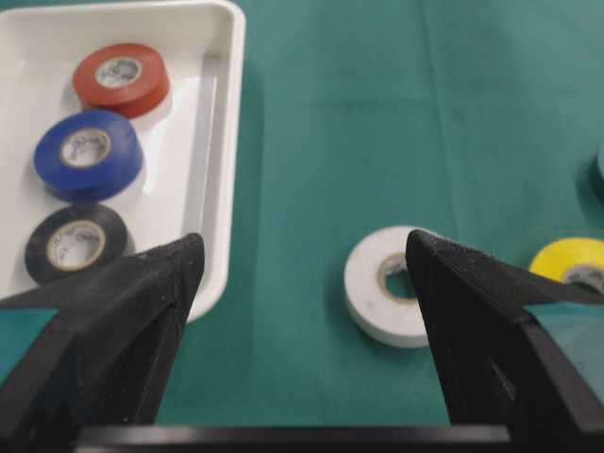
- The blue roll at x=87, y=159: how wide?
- The blue roll at x=87, y=159: about 73 mm.
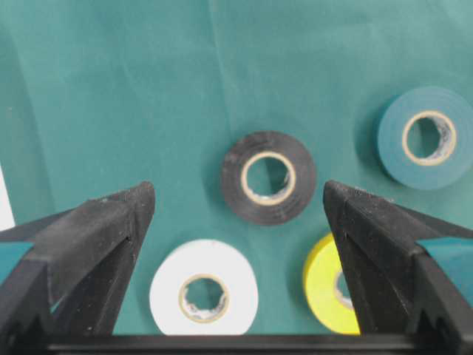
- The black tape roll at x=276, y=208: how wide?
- The black tape roll at x=276, y=208: about 66 mm.
